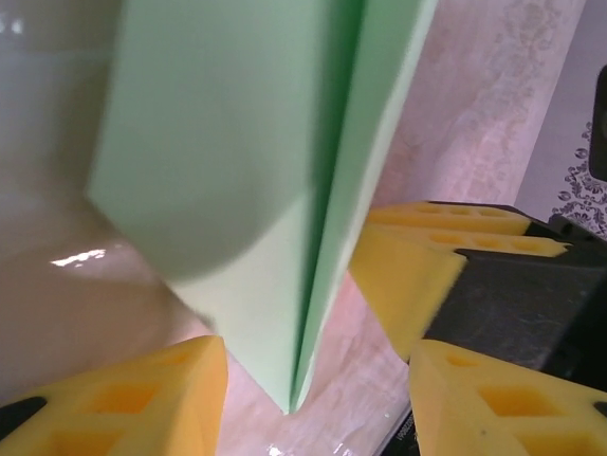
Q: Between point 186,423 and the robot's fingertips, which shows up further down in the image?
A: In the image, point 186,423 appears further down.
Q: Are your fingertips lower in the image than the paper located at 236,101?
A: Yes.
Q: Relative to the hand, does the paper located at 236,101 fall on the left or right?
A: Looks like left.
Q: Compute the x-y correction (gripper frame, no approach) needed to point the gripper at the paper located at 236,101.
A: The gripper should go 17 millimetres left and 54 millimetres up.
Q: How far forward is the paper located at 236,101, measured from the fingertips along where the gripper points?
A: Something like 16 millimetres.
